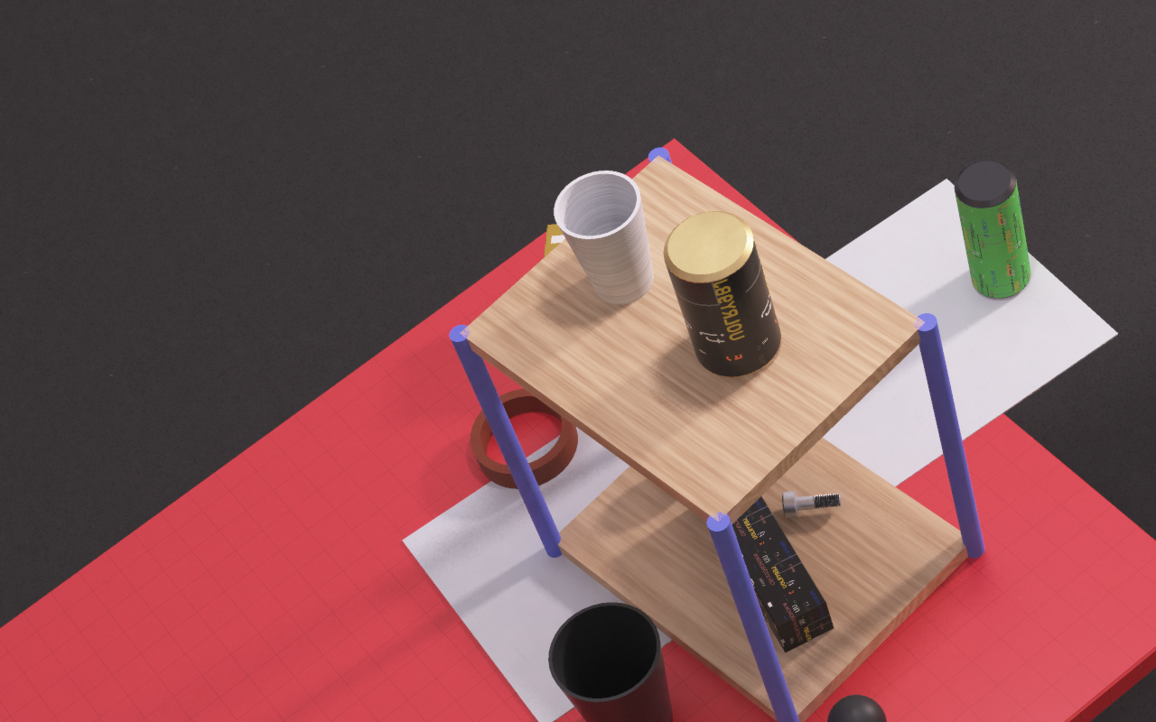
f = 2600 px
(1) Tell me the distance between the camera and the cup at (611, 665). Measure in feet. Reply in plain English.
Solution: The depth of the cup at (611, 665) is 7.0 feet.
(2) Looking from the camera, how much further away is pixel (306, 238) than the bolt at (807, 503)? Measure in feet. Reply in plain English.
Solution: The range offset of pixel (306, 238) beyond the bolt at (807, 503) is 4.1 feet.
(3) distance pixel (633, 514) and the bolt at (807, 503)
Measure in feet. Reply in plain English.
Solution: The distance of pixel (633, 514) from the bolt at (807, 503) is about 0.5 feet.
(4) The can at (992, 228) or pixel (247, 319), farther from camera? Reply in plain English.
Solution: Of the can at (992, 228) and pixel (247, 319), the camera is farther from pixel (247, 319).
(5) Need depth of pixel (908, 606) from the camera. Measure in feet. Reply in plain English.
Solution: Pixel (908, 606) appears at a camera distance of 7.0 feet.
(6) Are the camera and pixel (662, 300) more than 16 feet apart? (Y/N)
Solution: N
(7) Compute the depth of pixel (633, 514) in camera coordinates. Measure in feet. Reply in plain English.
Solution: The camera's distance to pixel (633, 514) comes out to 7.4 feet.
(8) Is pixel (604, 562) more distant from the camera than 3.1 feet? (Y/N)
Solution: Y
